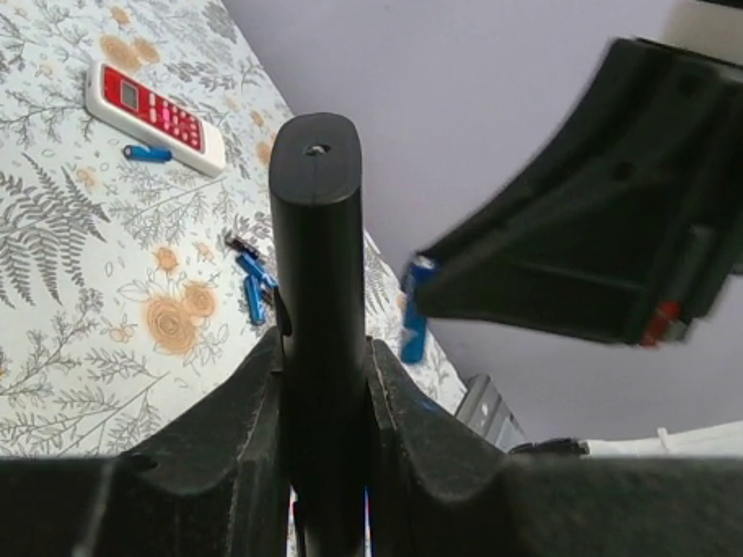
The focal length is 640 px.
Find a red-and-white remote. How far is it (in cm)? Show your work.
Position in the image: (118, 101)
Edges: (86, 82), (225, 161)
Size in the image = sqrt((225 - 86)^2 + (161 - 82)^2) = 160 px
Physical size ≈ 13.2 cm
Depth = focal length * physical size / size in the image = 640 * 13.2 / 160 = 52.8 cm
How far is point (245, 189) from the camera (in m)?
0.61
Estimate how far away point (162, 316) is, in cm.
44.3
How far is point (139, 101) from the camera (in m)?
0.52
